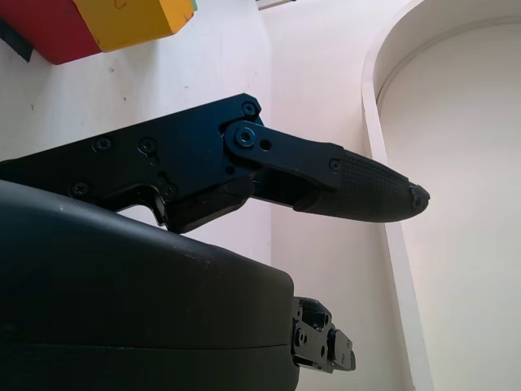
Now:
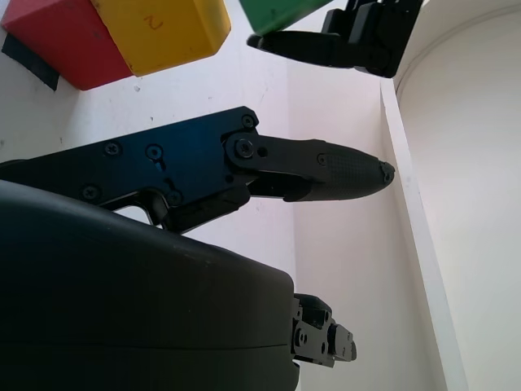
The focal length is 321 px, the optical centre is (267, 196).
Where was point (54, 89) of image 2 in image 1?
[27, 60]
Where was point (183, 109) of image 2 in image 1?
[158, 95]
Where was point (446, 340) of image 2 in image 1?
[412, 331]
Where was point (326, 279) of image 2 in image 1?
[303, 274]
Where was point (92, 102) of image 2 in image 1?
[64, 76]
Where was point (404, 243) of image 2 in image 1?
[379, 241]
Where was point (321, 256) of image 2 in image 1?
[299, 251]
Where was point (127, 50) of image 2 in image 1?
[95, 27]
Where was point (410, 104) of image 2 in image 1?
[392, 109]
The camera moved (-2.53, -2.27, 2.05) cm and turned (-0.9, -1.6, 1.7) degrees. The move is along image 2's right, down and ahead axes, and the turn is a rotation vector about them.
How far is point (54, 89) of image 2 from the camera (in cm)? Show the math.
Match in image 1: (27, 60)
Lens distortion: small
Without the rotation = (27, 60) rotated by (0.9, 1.6, -1.7) degrees = (35, 64)
Shift in y = 64 - 89 = -25 px
Pixels from centre = 64 - 196 = -132 px
Depth = (focal length * move down - pixels from centre * move ahead) / shift = (321 * (-2.27) - (-132) * 2.05) / (-25) = (-728.67 - (-270.6)) / (-25) = -458.07 / (-25) = 18.3 cm
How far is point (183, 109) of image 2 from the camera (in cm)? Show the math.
Match in image 1: (158, 95)
Lens distortion: small
Without the rotation = (158, 95) rotated by (0.9, 1.6, -1.7) degrees = (164, 94)
Shift in x = 164 - 183 = -19 px
Pixels from centre = 164 - 267 = -103 px
Depth = (focal length * move right - pixels from centre * move ahead) / shift = (321 * (-2.53) - (-103) * 2.05) / (-19) = (-812.13 - (-211.15)) / (-19) = -600.98 / (-19) = 31.6 cm
